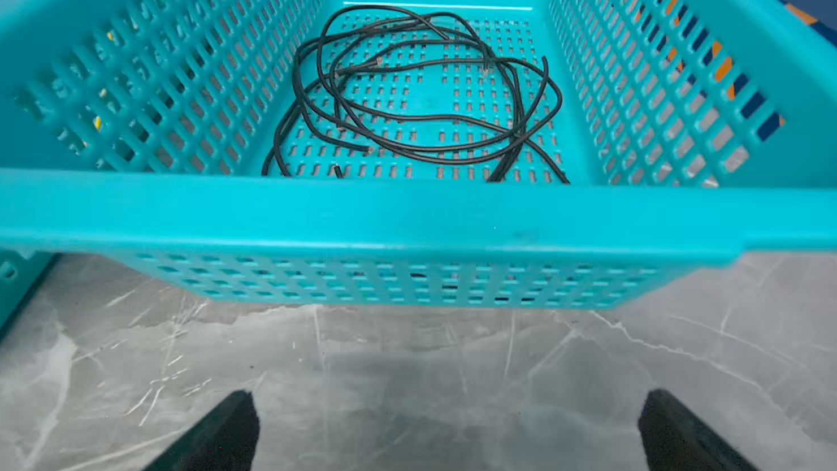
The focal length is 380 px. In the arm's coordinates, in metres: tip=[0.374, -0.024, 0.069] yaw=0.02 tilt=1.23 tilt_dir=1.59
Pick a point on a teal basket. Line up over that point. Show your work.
Teal basket: pixel (724, 140)
Spot straight below the gripper: (454, 465)
Gap right in the picture ≈ 0.102 m
Gap up in the picture ≈ 0.087 m
Picture right, in the arm's axes = (cos(yaw), sin(yaw)) = (cos(0.02), sin(0.02)) = (1.000, 0.020)
Picture up, in the arm's axes = (-sin(yaw), cos(yaw)) = (-0.020, 1.000)
Move = gap right · picture right + gap up · picture up = 0.102 · (1.000, 0.020) + 0.087 · (-0.020, 1.000) = (0.100, 0.089) m
Goal = tip + move = (0.374, -0.024) + (0.100, 0.089) = (0.474, 0.065) m
Distance to move = √(0.100² + 0.089²) = 0.134 m
Lined up before moving (within 0.02 m)? 0.134 ≥ 0.02, so no
